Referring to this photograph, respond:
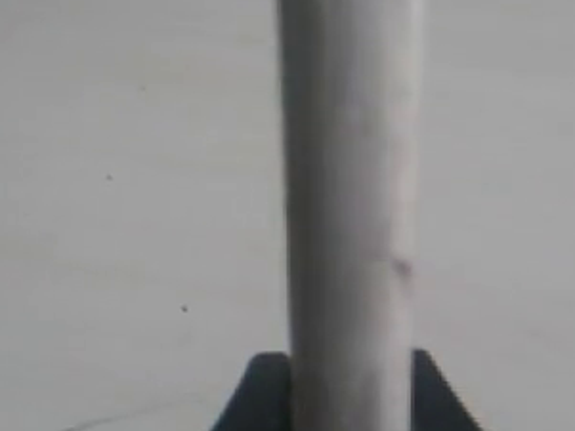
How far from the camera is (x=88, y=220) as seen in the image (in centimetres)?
40.4

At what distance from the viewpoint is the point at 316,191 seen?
0.072 metres

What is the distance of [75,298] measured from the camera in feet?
1.215

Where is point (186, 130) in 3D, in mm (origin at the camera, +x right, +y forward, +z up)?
(-48, 449, 41)

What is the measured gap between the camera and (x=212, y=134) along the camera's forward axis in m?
0.446

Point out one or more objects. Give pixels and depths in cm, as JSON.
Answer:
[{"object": "paint brush", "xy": [348, 123], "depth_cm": 6.9}]

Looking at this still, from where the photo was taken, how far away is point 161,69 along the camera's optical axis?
49.2cm

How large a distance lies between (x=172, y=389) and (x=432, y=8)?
0.963 ft

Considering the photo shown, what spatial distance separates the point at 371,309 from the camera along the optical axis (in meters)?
0.077

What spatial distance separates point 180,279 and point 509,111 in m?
0.182

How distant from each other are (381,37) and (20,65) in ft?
1.522

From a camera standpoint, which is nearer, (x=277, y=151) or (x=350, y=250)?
(x=350, y=250)

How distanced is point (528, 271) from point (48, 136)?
0.763 ft

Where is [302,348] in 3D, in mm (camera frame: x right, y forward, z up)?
(1, 81, -11)

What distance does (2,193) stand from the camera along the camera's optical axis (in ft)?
1.382

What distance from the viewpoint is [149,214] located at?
1.328 feet

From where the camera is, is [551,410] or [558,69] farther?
[558,69]

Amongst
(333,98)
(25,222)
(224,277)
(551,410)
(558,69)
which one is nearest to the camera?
(333,98)
